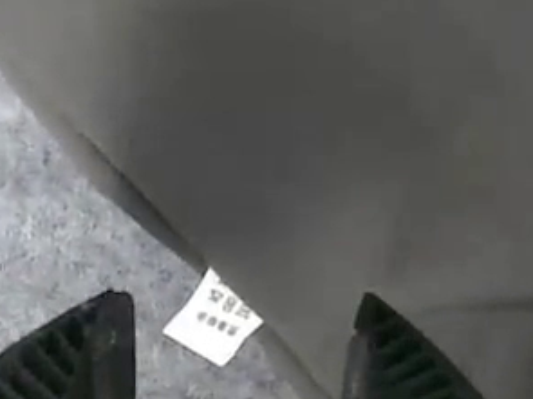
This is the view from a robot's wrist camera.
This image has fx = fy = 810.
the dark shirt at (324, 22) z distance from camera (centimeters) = 13
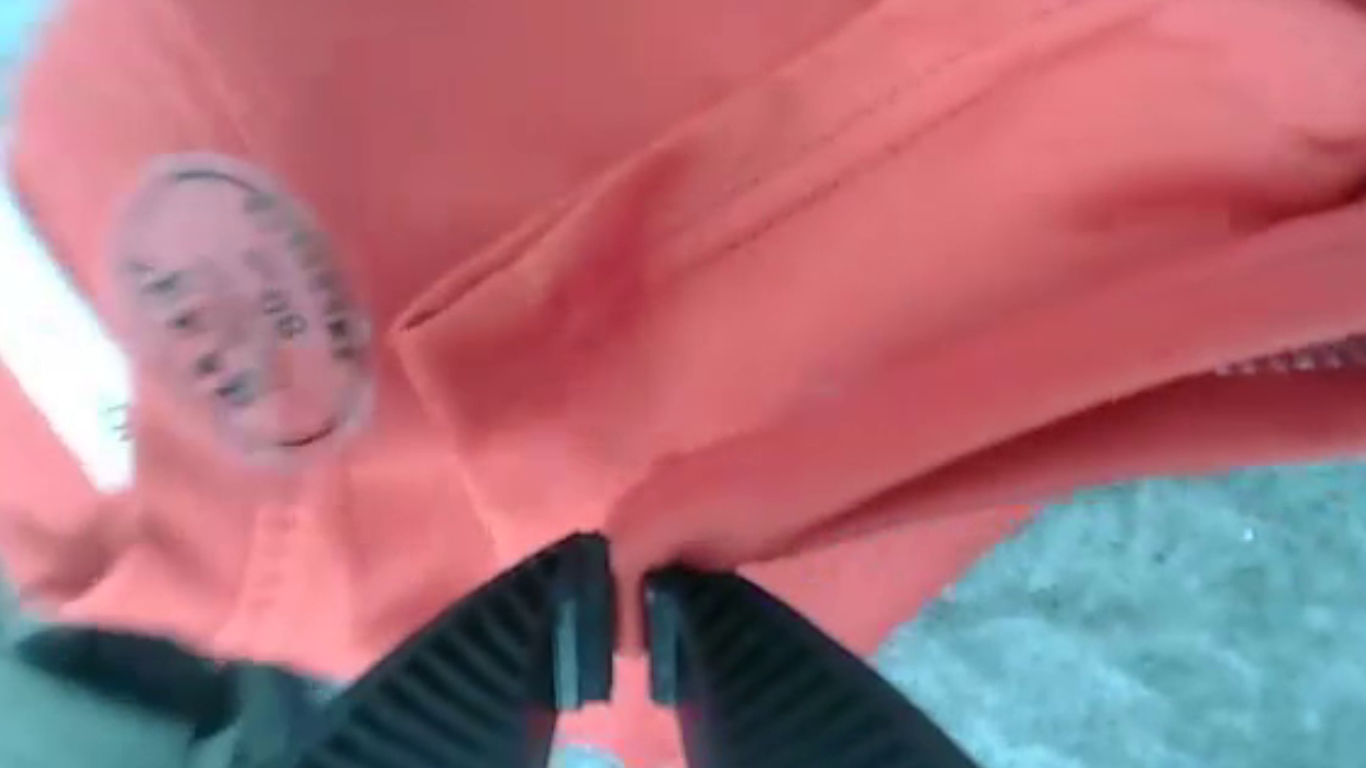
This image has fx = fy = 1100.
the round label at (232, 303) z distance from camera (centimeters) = 13
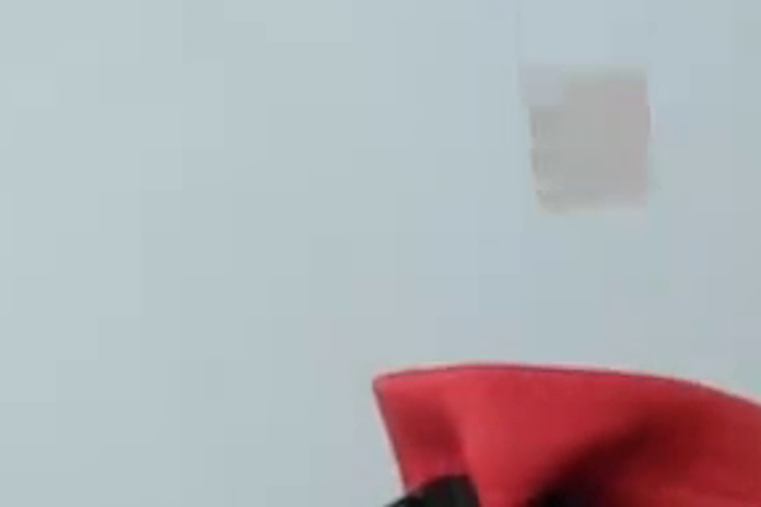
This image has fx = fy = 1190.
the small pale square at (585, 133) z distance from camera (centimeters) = 58
